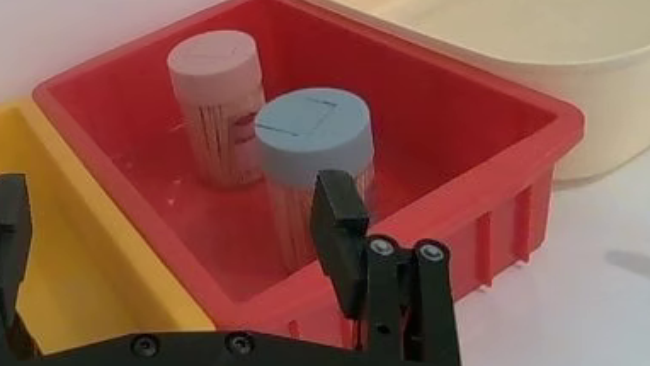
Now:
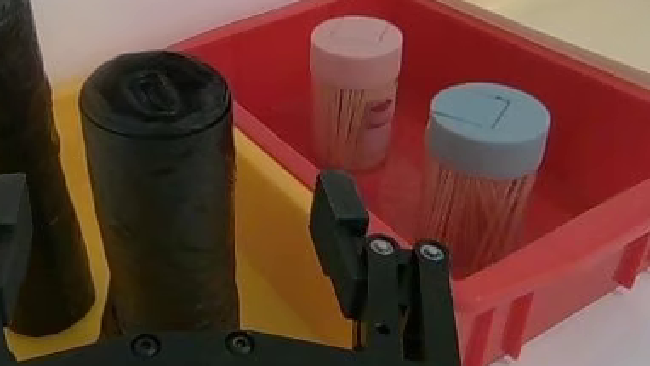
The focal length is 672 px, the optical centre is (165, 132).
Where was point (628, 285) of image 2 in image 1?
[487, 282]
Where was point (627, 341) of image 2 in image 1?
[480, 343]
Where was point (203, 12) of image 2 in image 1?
[85, 44]
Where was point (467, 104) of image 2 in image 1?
[291, 113]
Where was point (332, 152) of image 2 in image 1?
[210, 171]
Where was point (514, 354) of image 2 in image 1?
out of view
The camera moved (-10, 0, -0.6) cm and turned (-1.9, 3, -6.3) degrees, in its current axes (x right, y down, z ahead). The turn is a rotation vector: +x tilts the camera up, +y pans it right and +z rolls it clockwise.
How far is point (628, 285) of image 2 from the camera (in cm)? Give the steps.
Same point in image 1: (487, 282)
Lens distortion: too large to triangulate
Depth by eye ≈ 32.1 cm
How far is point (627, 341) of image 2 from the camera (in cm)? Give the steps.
Same point in image 1: (480, 343)
Lens distortion: too large to triangulate
Depth by eye ≈ 30.3 cm
